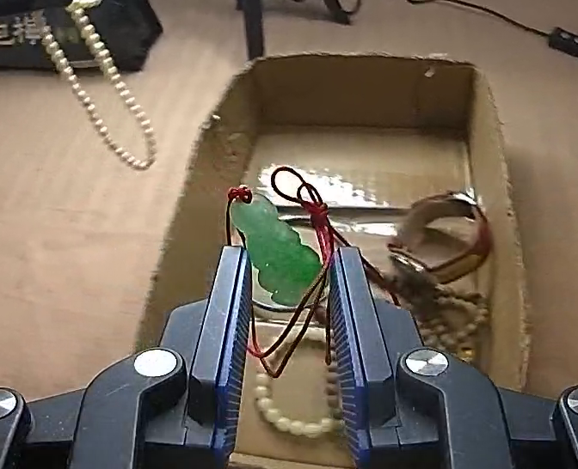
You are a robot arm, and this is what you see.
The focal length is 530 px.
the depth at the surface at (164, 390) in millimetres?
77
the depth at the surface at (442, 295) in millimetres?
290
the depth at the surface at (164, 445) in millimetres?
70
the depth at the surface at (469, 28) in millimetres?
445
